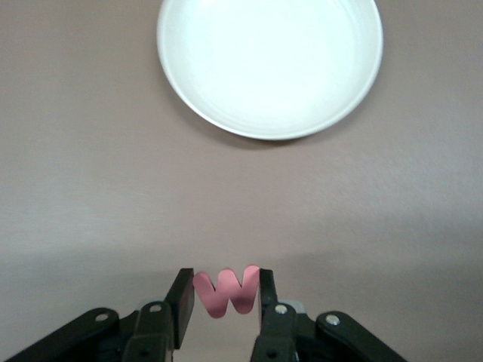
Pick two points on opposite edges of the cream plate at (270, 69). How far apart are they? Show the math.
Real size ≈ 18.9 cm
Edge pixels: (164, 69), (377, 69)
Size in the image = 377 - 164 = 213 px
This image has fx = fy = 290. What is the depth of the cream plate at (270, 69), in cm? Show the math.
Depth = focal length · real size / size in the image = 290 · 18.9 / 213 = 25.7 cm
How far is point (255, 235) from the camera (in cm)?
25.8
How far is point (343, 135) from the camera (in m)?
0.272
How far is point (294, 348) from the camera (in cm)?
8.9
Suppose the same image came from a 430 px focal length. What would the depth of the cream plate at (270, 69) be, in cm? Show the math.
Depth = focal length · real size / size in the image = 430 · 18.9 / 213 = 38.2 cm
